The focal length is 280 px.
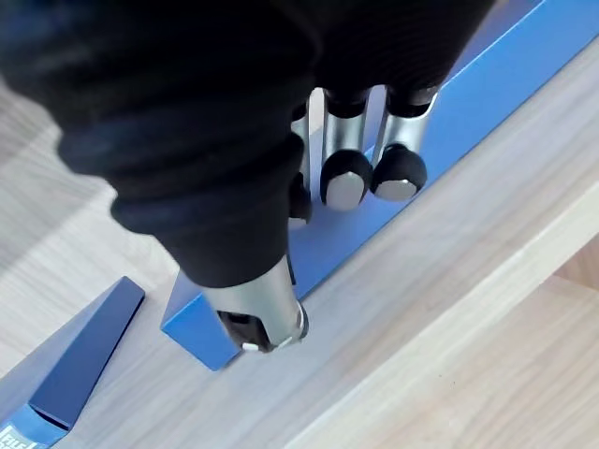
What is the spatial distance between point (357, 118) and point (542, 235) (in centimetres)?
8.2

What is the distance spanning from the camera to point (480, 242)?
0.114 m

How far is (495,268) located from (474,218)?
0.032m

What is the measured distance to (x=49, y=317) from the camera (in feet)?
1.242

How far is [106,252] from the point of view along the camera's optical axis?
0.382 meters

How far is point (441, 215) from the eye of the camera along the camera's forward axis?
5.49 inches

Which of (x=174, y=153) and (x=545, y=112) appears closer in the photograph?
(x=174, y=153)

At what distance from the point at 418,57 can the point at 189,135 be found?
2.54 inches

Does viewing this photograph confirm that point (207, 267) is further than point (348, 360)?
No

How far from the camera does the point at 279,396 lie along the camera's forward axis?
0.119 metres

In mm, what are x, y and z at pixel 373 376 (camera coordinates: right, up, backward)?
(30, -51, -102)

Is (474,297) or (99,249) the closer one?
(474,297)

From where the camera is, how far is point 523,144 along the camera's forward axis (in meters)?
0.139

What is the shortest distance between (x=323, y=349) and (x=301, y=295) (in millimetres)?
42

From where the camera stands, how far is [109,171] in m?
0.054

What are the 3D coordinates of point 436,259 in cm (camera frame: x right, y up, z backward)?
(6.3, -1.0, -12.2)

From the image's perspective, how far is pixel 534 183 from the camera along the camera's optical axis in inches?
4.67

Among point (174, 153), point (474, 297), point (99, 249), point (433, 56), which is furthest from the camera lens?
point (99, 249)

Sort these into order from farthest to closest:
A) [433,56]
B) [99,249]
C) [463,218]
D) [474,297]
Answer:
[99,249] > [463,218] > [474,297] > [433,56]

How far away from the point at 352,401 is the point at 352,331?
2.7 cm

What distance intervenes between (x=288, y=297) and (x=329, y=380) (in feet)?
0.158

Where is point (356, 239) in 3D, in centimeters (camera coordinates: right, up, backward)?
(3.9, -0.3, -16.9)

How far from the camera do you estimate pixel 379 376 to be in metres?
0.102
